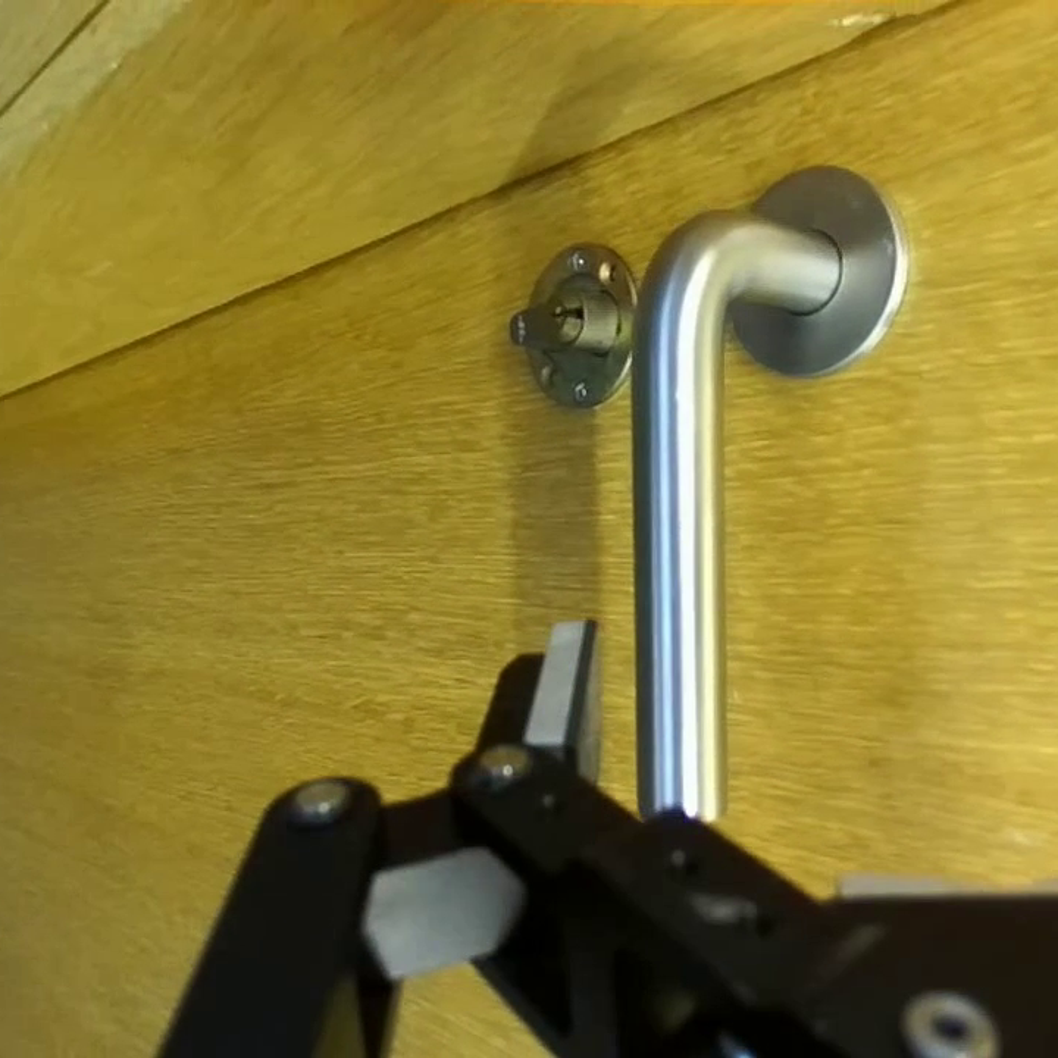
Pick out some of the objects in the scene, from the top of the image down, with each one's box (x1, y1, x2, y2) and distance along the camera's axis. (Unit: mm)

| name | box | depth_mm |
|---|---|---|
| silver metal door handle | [633, 168, 907, 820] | 232 |
| metal door lock | [510, 244, 636, 409] | 288 |

